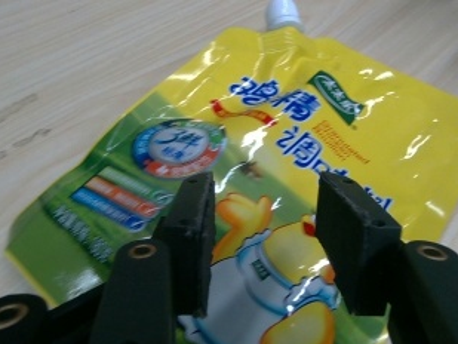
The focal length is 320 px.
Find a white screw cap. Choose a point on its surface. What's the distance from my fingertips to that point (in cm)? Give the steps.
Where the fingertips would meet: pixel (266, 199), depth ≈ 11.4 cm
White screw cap: pixel (283, 15), depth ≈ 19.2 cm
Forward = object depth − fingertip depth = 19.2 − 11.4 = 7.8 cm
Right of the fingertips ≈ 1.7 cm
Down from the fingertips ≈ -10.5 cm
Distance = √(forward² + right² + down²) = √(7.8² + 1.7² + (-10.5)²) = 13.2 cm
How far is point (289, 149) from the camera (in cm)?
14.7
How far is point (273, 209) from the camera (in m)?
0.131
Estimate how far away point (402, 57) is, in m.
0.224
